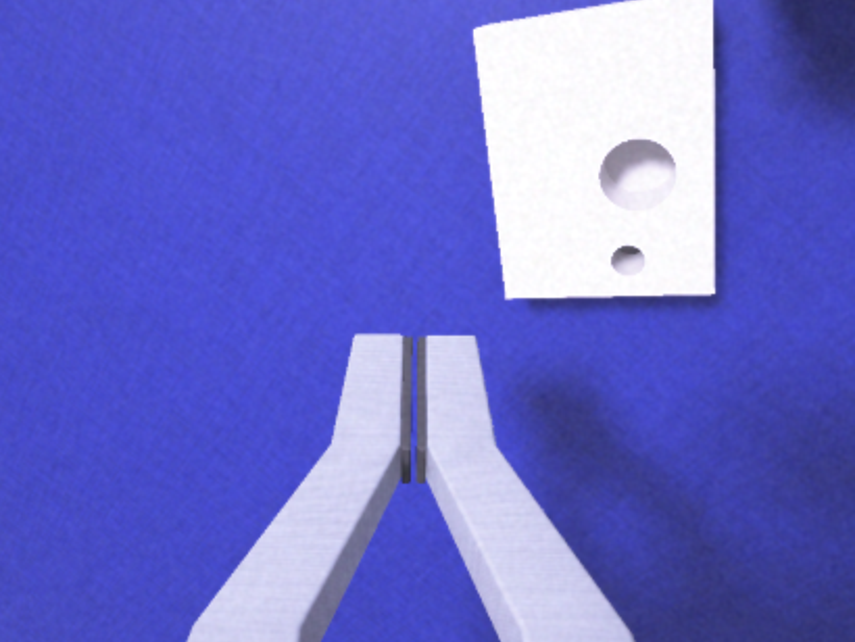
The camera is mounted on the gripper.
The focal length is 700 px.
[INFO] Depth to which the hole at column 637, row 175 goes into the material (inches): 0.7
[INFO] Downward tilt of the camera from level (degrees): 58
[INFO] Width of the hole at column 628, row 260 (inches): 0.3
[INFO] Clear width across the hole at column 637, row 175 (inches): 0.7
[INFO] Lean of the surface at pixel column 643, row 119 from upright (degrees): 90
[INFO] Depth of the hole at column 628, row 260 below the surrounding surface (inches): 0.6
